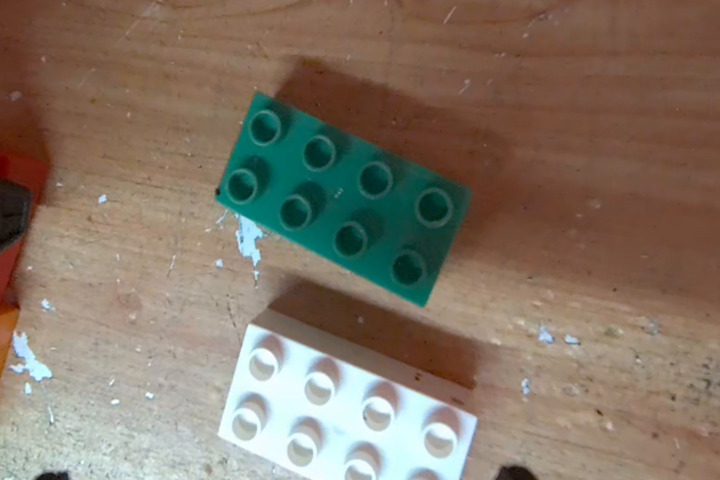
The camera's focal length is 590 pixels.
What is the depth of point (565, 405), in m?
0.162
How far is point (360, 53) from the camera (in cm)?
17.7
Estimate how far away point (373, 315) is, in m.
0.175
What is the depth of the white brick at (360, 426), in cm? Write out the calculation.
Physical size ~ 6.4 cm
Edges: (233, 376), (463, 468)
Size in the image = sqrt((463 - 233)**2 + (468 - 376)**2) = 248 px
Distance = focal length * physical size / size in the image = 590 * 6.4 / 248 = 15.2 cm
